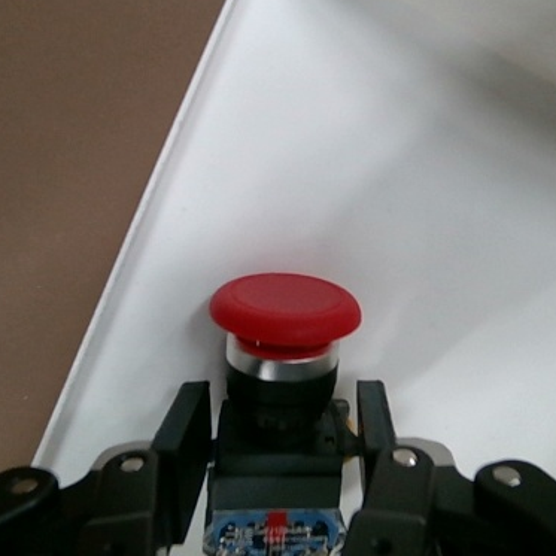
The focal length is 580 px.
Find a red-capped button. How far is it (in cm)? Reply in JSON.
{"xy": [288, 310], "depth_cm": 13.6}
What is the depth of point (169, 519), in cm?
11.9
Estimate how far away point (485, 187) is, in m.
0.161
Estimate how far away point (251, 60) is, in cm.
14.4
